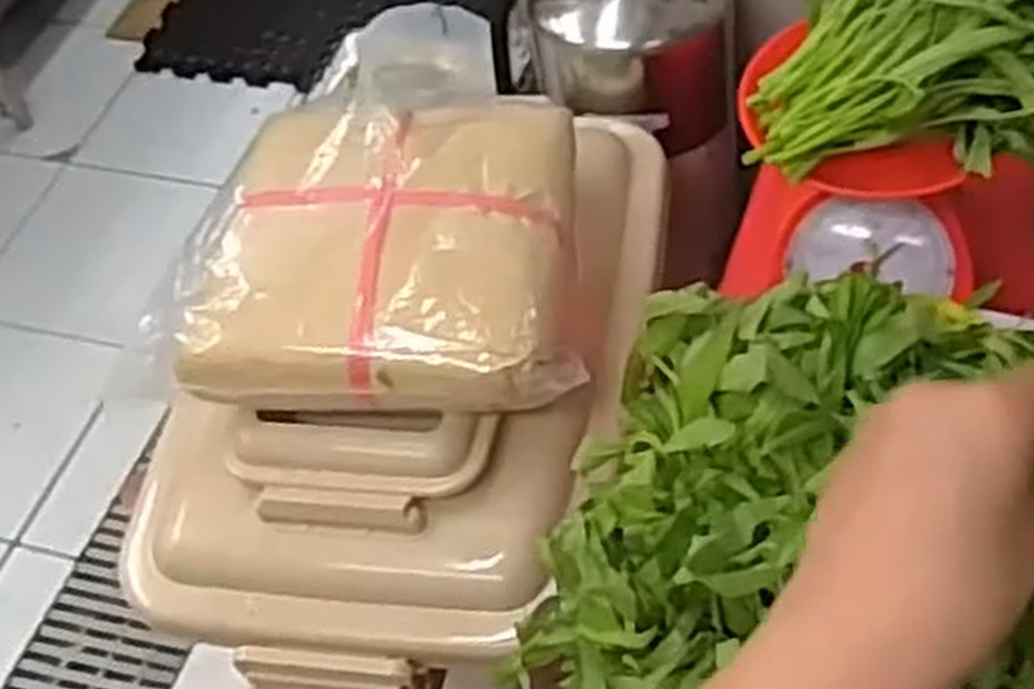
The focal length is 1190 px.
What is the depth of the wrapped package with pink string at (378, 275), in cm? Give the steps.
Edge pixels: (187, 278), (578, 278)
Physical size ≈ 25.1 cm
Size in pixels = 578 − 187 = 391 px
Distance = focal length × physical size / size in pixels = 1190 × 25.1 / 391 = 76.4 cm
